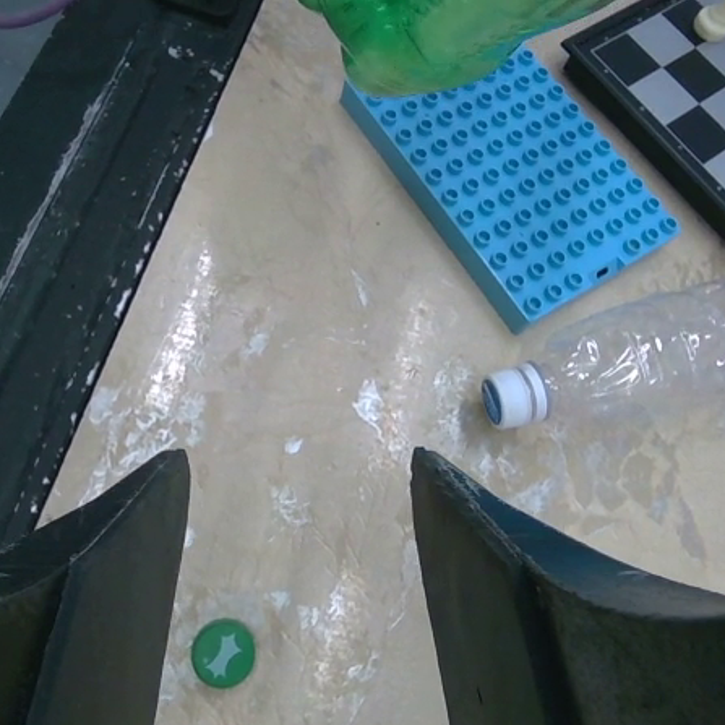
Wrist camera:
Query: If the white cap at pixel (x=513, y=391) and the green bottle at pixel (x=412, y=42) were towed in a line straight toward the camera, would the white cap at pixel (x=513, y=391) be in front?
Options: yes | no
Result: no
Query: To stop the labelled bottle at pixel (x=719, y=339) from being pushed sideways into the green bottle at pixel (x=412, y=42), which side of the labelled bottle at pixel (x=719, y=339) should a stopper go on, right or left, as the camera sees it?
Options: left | right
Result: left
Query: Would a robot be mistaken if it reported that the green cap at pixel (x=224, y=646) appears left of the green bottle at pixel (x=412, y=42) in the camera image?
Options: yes | no
Result: no
Query: If someone wrongly assumed the green bottle at pixel (x=412, y=42) and the white cap at pixel (x=513, y=391) were equally far from the camera, would they underestimate or overestimate how big the white cap at pixel (x=513, y=391) is compared with the green bottle at pixel (x=412, y=42)?
Options: overestimate | underestimate
Result: underestimate
Query: Scanning the photo from top to bottom, which of the labelled bottle at pixel (x=719, y=339) or the green bottle at pixel (x=412, y=42) would you reach first?
Options: the green bottle | the labelled bottle
Result: the green bottle
Query: If I stand where the camera is, which way do I move my hand to go from the white cap at pixel (x=513, y=391) to the green cap at pixel (x=224, y=646), right or left?
Options: right | left
Result: left
